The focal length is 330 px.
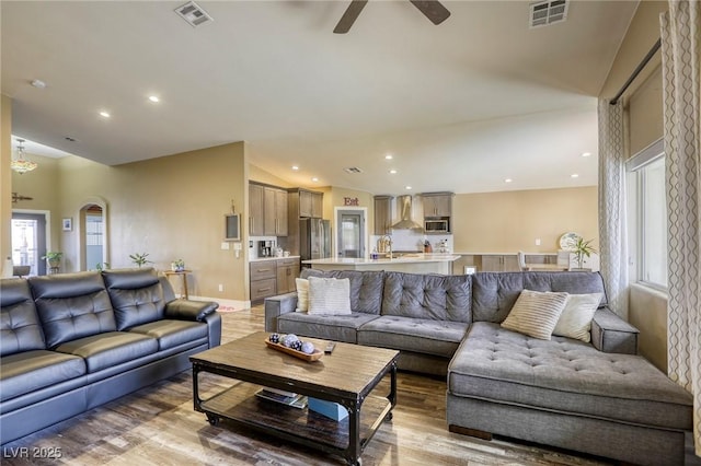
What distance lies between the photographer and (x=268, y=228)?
23.1 feet

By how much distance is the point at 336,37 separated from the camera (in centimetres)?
293

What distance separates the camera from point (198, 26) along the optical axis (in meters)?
2.92

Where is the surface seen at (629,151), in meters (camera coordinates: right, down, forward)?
(2.59, -0.76, 3.05)

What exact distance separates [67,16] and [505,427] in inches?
185

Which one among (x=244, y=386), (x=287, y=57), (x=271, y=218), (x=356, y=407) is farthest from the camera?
(x=271, y=218)

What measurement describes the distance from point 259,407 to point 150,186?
6293 millimetres

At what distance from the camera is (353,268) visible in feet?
16.5

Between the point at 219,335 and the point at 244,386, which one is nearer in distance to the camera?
the point at 244,386

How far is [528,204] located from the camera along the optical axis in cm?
822

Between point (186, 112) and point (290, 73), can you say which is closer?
point (290, 73)

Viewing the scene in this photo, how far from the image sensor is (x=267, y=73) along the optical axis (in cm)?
360

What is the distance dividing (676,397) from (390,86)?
11.4 ft

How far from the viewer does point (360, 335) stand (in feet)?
9.95

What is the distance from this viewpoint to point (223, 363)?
2.05 meters

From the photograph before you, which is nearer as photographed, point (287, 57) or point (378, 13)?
point (378, 13)

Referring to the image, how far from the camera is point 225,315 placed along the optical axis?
5.31 metres

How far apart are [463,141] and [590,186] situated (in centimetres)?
438

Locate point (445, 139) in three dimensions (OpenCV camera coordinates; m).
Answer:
(1.57, -1.55, 5.45)

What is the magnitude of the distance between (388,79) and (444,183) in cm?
490

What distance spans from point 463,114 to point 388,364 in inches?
144

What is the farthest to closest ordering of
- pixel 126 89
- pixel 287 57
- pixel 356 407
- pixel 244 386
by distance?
pixel 126 89 → pixel 287 57 → pixel 244 386 → pixel 356 407

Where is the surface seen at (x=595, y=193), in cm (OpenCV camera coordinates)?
(576, -94, 773)
